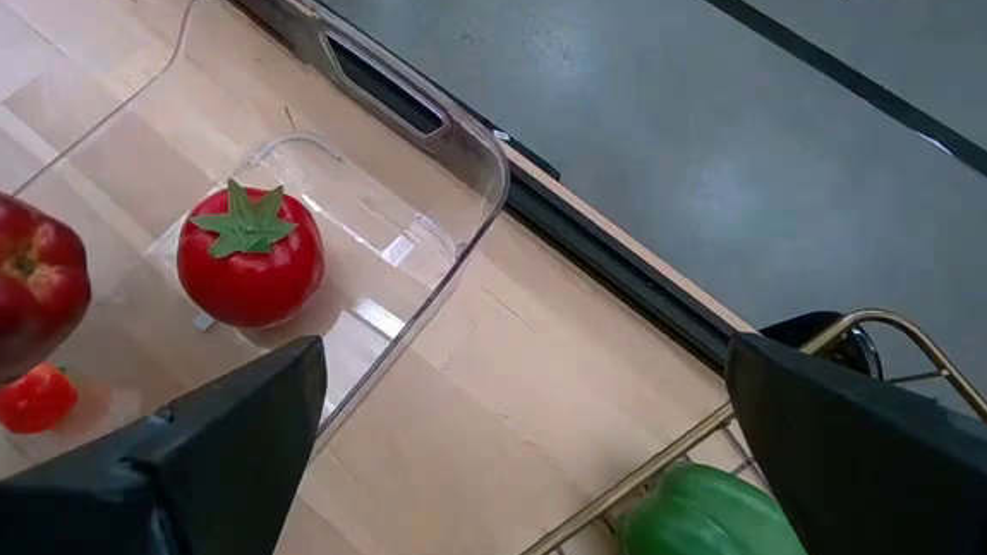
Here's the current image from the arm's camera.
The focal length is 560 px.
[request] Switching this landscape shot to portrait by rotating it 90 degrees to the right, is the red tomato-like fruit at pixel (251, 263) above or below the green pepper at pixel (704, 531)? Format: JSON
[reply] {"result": "above"}
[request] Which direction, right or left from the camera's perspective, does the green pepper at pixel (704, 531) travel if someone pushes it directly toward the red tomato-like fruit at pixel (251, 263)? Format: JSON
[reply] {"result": "left"}
